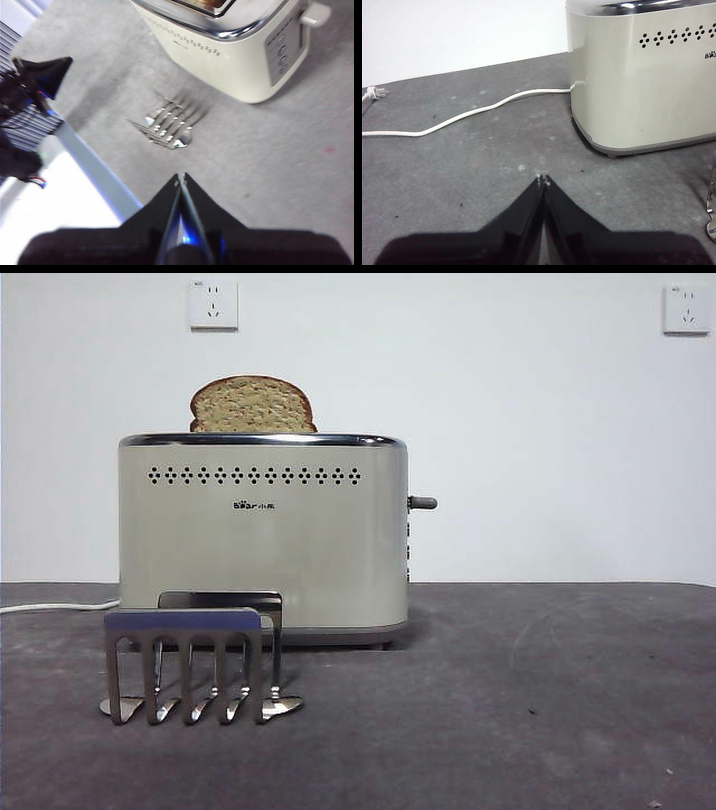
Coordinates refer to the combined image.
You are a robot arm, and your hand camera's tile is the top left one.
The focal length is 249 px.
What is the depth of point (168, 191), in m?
0.106
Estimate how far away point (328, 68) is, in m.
0.399
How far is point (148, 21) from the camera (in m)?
0.396
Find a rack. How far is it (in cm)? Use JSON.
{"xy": [169, 124], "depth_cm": 48.2}
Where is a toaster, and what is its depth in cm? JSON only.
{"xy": [232, 44], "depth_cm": 28.2}
